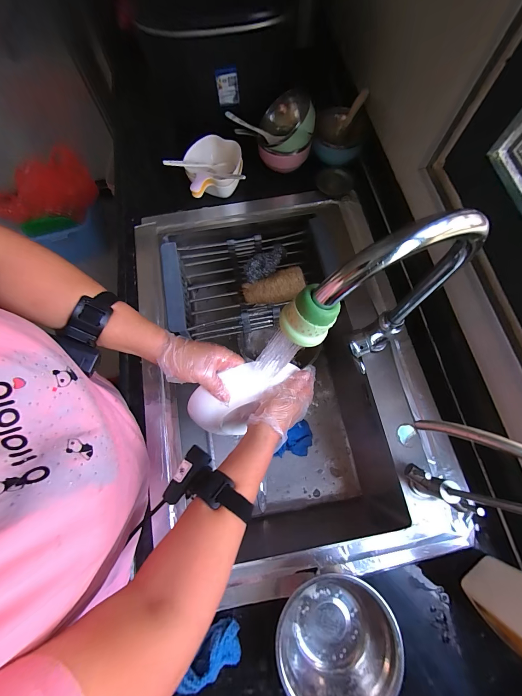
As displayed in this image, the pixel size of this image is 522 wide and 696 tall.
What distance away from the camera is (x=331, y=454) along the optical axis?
66.7cm

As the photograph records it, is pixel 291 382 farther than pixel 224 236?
No

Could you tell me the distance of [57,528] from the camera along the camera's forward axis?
18.2 cm

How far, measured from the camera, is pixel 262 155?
24.79 inches

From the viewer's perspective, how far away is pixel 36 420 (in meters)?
0.22

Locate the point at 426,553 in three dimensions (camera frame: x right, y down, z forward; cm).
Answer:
(25.6, 31.8, 43.4)

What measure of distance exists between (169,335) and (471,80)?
538 millimetres

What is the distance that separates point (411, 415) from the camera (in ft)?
1.62

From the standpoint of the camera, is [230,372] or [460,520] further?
[460,520]

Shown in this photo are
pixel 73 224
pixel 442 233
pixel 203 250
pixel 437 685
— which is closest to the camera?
pixel 442 233

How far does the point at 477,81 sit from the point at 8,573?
681mm

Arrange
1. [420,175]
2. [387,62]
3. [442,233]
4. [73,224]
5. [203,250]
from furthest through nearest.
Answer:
1. [73,224]
2. [387,62]
3. [203,250]
4. [420,175]
5. [442,233]

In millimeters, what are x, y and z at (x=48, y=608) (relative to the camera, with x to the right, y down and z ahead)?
(-131, 161, 173)

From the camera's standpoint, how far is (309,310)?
0.798 feet

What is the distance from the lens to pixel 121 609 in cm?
22.8

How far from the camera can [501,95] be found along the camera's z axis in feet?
1.28

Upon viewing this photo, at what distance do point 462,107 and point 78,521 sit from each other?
664 millimetres

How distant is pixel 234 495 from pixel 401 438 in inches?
12.69

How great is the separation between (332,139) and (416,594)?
90.4cm

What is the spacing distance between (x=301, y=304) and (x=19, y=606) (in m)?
0.26

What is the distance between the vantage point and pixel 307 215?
0.64 meters

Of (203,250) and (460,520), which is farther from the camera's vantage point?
(203,250)

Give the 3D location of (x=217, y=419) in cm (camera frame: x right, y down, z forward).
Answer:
(-6.8, 11.1, 43.7)
